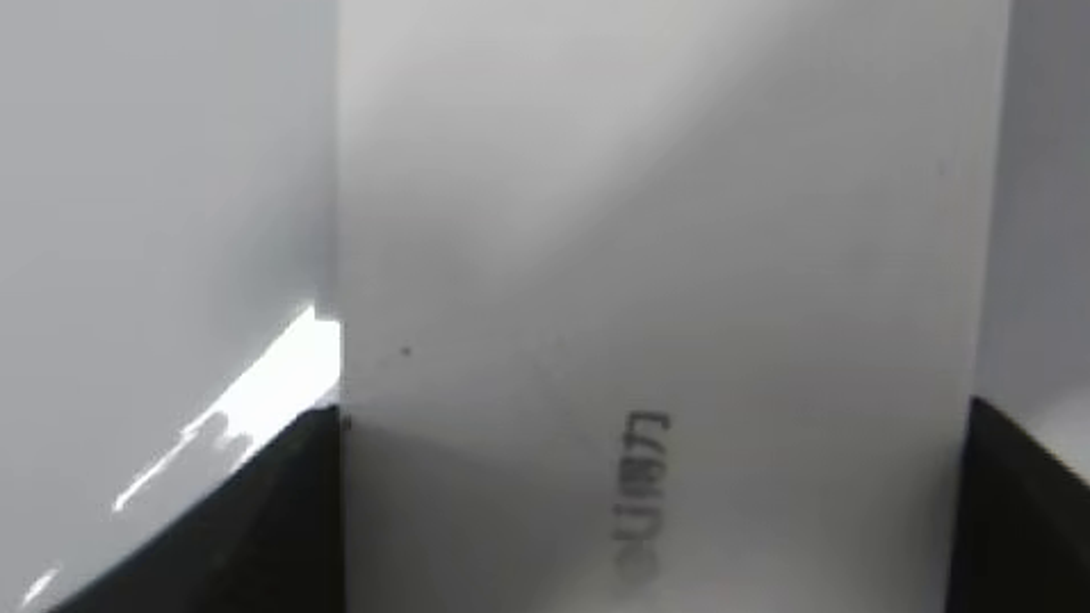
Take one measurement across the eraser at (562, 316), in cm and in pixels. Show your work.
Actual size ≈ 6.3 cm
Edge pixels: (340, 316), (976, 318)
Size in the image = √((976 − 340)² + (318 − 316)²) = 636 px
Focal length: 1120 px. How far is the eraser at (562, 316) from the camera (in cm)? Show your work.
Depth = focal length × actual size / size in the image = 1120 × 6.3 / 636 = 11.1 cm
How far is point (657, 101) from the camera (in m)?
0.11
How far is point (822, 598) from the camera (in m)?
0.12
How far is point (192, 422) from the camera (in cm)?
15.7
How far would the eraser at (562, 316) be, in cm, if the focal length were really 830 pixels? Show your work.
Depth = focal length × actual size / size in the image = 830 × 6.3 / 636 = 8.2 cm
